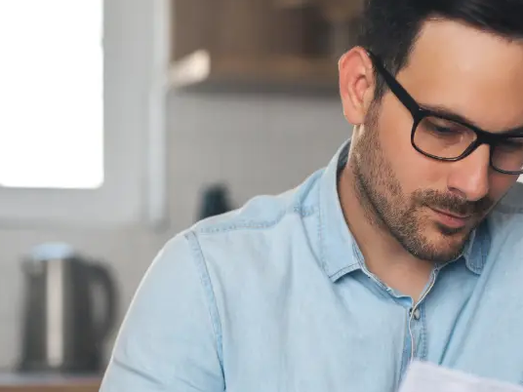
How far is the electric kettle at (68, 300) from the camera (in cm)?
325.2
